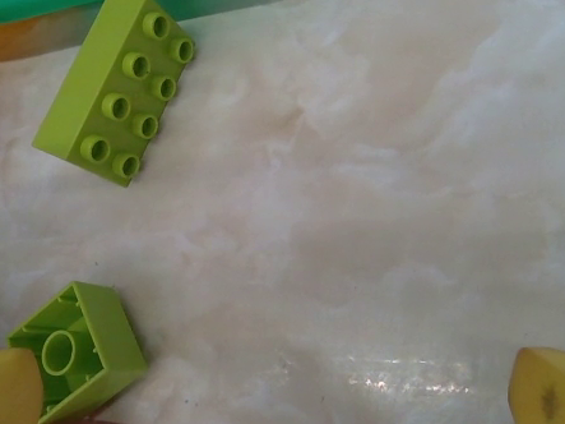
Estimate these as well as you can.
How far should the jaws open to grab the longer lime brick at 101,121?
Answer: ~0.035 metres
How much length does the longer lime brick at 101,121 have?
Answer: ~0.062 metres
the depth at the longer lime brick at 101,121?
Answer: ~0.171 metres
